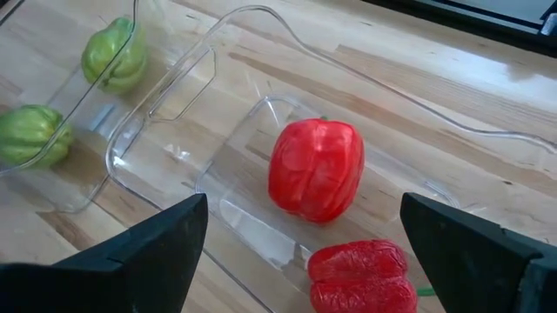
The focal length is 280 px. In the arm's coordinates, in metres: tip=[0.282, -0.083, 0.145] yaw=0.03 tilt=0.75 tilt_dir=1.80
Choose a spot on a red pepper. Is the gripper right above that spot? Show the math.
Red pepper: pixel (318, 157)
Where the gripper would land: (327, 241)
Error right in the image ≈ 0.000 m
Error up in the image ≈ 0.054 m
Image right, in the arm's axes = (cos(yaw), sin(yaw)) = (cos(0.03), sin(0.03)) = (1.000, 0.030)
Image up, in the arm's axes = (-sin(yaw), cos(yaw)) = (-0.030, 1.000)
Move = error right × image right + error up × image up = 0.000 × (1.000, 0.030) + 0.054 × (-0.030, 1.000) = (-0.002, 0.054) m
Goal = tip + move = (0.282, -0.083) + (-0.002, 0.054) = (0.280, -0.029) m
Distance to move = √((-0.002)² + 0.054²) = 0.054 m
Lined up (within 0.02 m)? 0.054 ≥ 0.02, so no
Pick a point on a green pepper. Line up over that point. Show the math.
Green pepper: pixel (30, 123)
Where the gripper would land: (327, 241)
Error right in the image ≈ -0.287 m
Error up in the image ≈ 0.113 m
Image right, in the arm's axes = (cos(yaw), sin(yaw)) = (cos(0.03), sin(0.03)) = (1.000, 0.030)
Image up, in the arm's axes = (-sin(yaw), cos(yaw)) = (-0.030, 1.000)
Move = error right × image right + error up × image up = -0.287 × (1.000, 0.030) + 0.113 × (-0.030, 1.000) = (-0.290, 0.104) m
Goal = tip + move = (0.282, -0.083) + (-0.290, 0.104) = (-0.008, 0.021) m
Distance to move = √((-0.290)² + 0.104²) = 0.308 m
Lined up already (within 0.02 m)? 0.308 ≥ 0.02, so no
